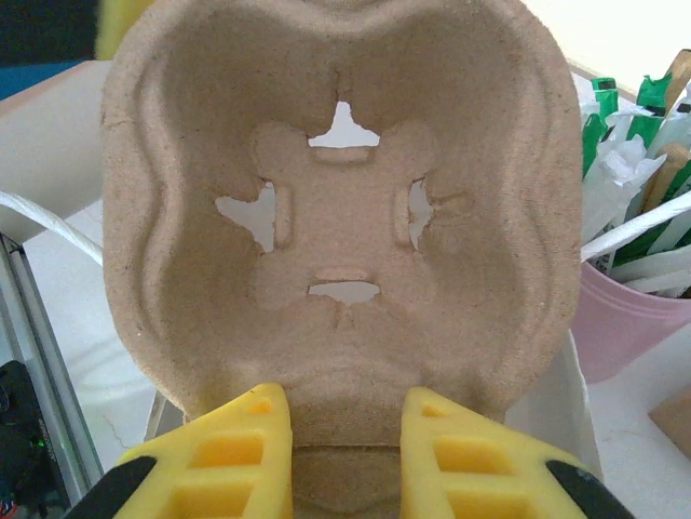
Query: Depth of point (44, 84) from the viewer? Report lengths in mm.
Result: 467 mm
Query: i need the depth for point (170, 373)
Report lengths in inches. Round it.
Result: 4 in
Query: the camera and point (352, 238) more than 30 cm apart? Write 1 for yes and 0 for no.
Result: 0
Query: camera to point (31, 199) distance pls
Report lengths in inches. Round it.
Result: 21 in
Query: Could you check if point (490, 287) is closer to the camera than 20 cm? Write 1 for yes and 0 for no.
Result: 1
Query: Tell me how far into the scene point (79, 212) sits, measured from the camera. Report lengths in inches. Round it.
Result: 21 in
